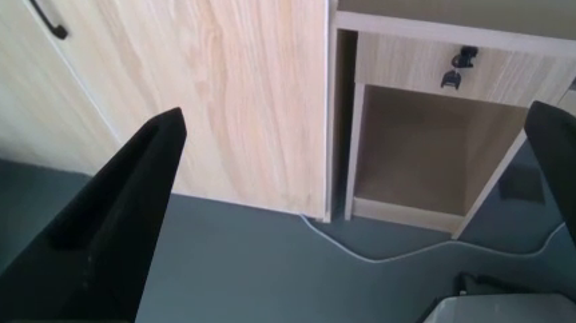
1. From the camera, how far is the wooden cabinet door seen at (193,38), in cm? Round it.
63cm
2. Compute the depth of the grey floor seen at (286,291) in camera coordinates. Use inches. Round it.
42in
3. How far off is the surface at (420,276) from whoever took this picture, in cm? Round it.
106cm
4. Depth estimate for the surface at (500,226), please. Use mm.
1109mm
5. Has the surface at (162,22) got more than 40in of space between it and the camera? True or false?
false
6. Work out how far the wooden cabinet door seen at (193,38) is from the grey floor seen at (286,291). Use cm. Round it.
67cm
